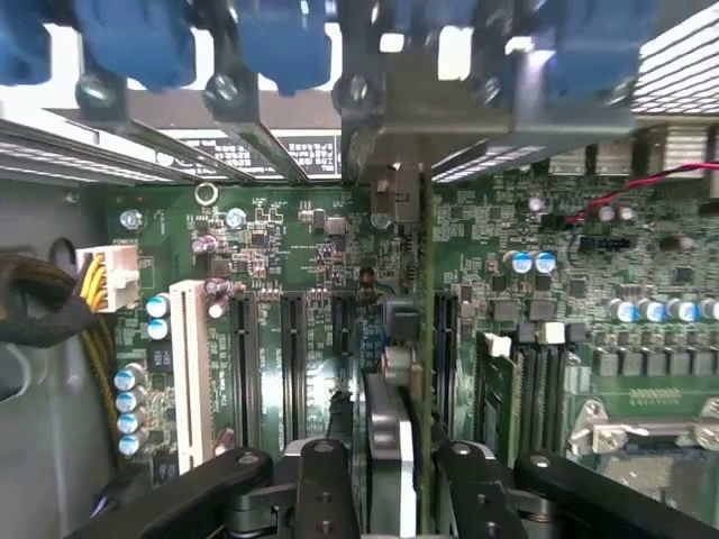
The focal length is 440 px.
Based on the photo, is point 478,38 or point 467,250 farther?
point 467,250

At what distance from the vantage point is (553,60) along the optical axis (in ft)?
0.200

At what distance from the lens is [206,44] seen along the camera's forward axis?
0.064m

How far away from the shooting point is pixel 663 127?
0.495ft

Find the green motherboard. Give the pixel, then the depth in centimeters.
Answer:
(281, 236), 17.9 centimeters

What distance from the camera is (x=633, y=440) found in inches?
7.53

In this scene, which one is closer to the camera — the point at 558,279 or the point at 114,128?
the point at 114,128

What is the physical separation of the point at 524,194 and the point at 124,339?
0.572 ft

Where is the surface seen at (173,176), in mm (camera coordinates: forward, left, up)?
(155, 65, 34)

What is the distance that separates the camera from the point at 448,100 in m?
0.070

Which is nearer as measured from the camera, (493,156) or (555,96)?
(555,96)

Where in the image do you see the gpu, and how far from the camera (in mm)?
(388, 432), 117 mm

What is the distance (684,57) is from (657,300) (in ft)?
0.409

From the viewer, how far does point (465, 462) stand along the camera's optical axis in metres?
0.100

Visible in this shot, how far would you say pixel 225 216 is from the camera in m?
0.177

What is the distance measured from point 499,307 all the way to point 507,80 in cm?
12.4

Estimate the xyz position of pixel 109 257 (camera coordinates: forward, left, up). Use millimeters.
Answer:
(156, 88, 6)

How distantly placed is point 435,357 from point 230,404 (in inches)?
3.44

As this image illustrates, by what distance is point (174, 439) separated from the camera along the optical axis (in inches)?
7.33
